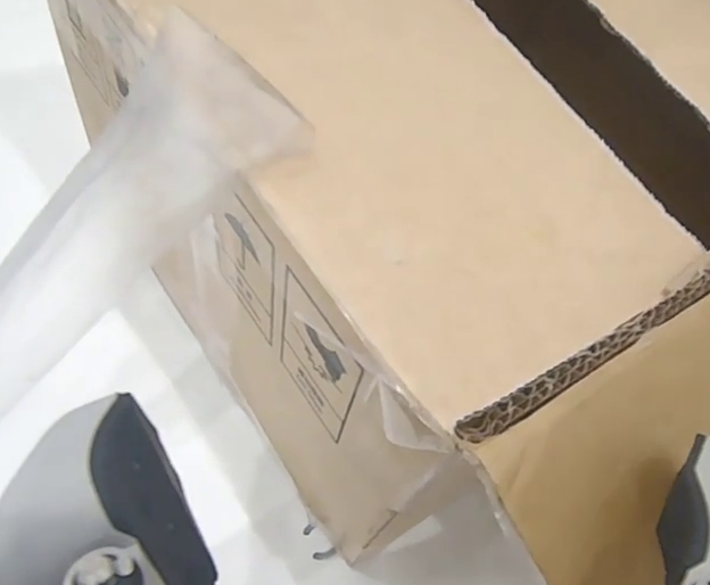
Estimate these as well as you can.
Give me the depth of the point at [646, 312]. A rough figure will do.
Answer:
The camera is 5 inches from the point at [646, 312].
Give me the depth of the point at [188, 147]. A rough figure will do.
Answer:
The camera is 6 inches from the point at [188, 147].
Give me the depth of the point at [13, 0]. A rough figure will do.
Answer:
The camera is 17 inches from the point at [13, 0].
Give me the depth of the point at [143, 541]. A rough figure will do.
Answer:
The camera is 3 inches from the point at [143, 541].
Give me the depth of the point at [588, 246]. A rough figure will do.
Answer:
The camera is 6 inches from the point at [588, 246].
Give me the depth of the point at [39, 576]. A rough figure will do.
Answer:
The camera is 3 inches from the point at [39, 576].
Tell me the distance from the camera to the point at [172, 411]. A rough figure will do.
Answer:
The camera is 10 inches from the point at [172, 411].
